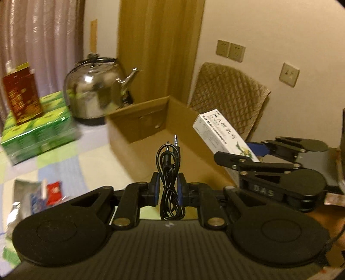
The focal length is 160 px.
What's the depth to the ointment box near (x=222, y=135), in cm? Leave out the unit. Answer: 21.2
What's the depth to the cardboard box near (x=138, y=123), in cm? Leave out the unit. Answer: 47.3
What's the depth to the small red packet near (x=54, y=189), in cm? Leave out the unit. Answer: 30.7
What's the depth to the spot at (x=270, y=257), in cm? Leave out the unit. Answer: 3.4
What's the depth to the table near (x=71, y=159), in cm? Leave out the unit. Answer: 41.2
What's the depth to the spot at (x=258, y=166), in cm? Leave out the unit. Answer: 14.3
